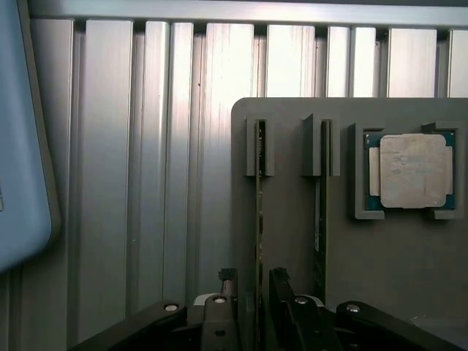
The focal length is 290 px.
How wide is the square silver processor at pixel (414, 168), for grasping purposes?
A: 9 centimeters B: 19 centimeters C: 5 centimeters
C
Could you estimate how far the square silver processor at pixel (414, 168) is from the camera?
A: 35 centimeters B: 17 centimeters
B
